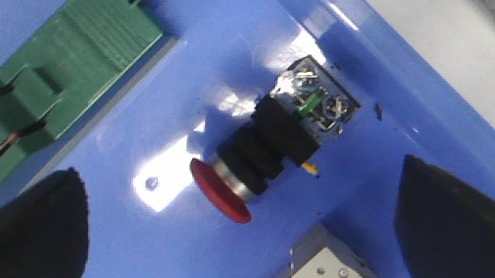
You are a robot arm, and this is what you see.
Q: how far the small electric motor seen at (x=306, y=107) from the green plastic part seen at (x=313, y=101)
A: 0.4 cm
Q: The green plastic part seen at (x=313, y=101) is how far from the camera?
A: 21.7 cm
